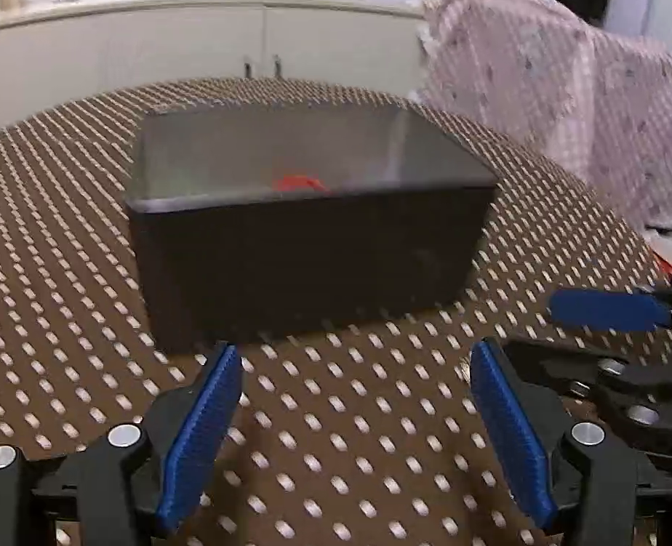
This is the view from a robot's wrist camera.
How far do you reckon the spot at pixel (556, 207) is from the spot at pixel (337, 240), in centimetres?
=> Just about 21.9 centimetres.
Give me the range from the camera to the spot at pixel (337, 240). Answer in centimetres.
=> About 15.8 centimetres from the camera.
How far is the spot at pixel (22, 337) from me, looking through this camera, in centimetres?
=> 15.8 centimetres or so.
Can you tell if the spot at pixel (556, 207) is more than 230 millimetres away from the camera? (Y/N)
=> Y
